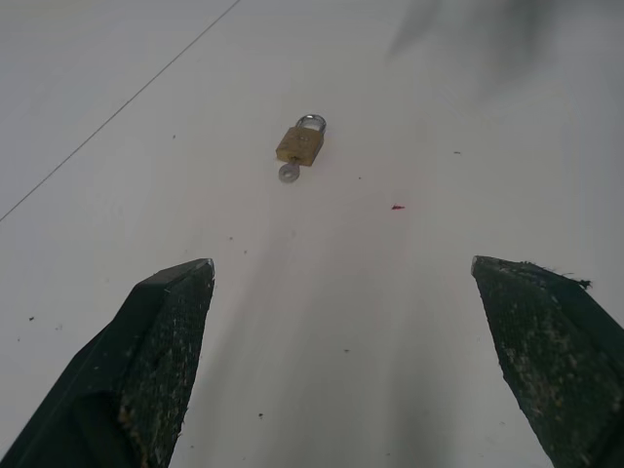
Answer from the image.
The picture puts pixel 253,166 at a depth of 9.3 inches.
In camera coordinates, pixel 246,193 has a depth of 8.8 inches.
Relative to pixel 347,416, pixel 477,78 is further back by 4.6 inches.
Pixel 131,293 appears at a camera distance of 2.9 inches.
